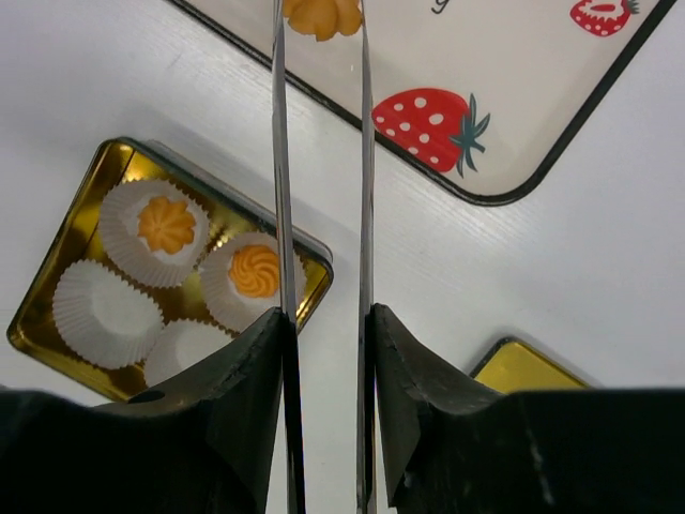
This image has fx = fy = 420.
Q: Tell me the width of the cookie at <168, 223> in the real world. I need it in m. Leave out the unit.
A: 0.041
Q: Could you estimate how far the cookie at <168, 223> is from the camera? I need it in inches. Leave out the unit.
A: 12.2
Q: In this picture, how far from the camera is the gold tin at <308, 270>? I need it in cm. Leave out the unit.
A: 28.6
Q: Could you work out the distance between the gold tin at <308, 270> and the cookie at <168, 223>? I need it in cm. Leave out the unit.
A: 11.3
